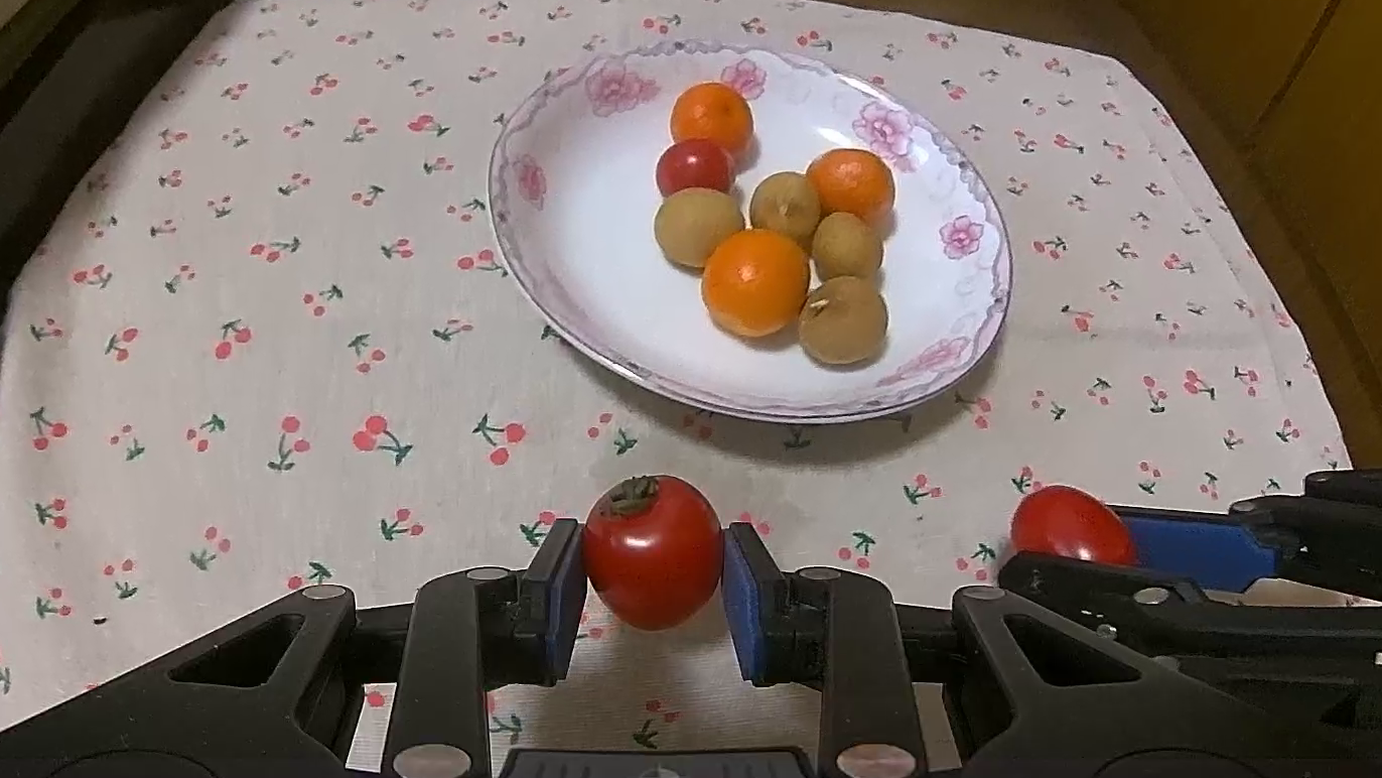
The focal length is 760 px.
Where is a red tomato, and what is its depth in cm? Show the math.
Pixel: (652, 539)
Edge pixels: (609, 492), (699, 608)
Apparent size = sqrt((699 - 609)^2 + (608 - 492)^2) = 147 px
True size ≈ 3.0 cm
Distance = focal length * true size / apparent size = 760 * 3.0 / 147 = 15.5 cm
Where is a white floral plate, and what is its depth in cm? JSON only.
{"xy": [573, 193], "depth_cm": 27.0}
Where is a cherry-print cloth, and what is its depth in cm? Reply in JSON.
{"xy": [271, 366], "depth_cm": 22.6}
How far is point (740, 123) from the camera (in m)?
0.28
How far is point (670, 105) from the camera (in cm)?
30.1
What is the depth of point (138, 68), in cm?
29.6
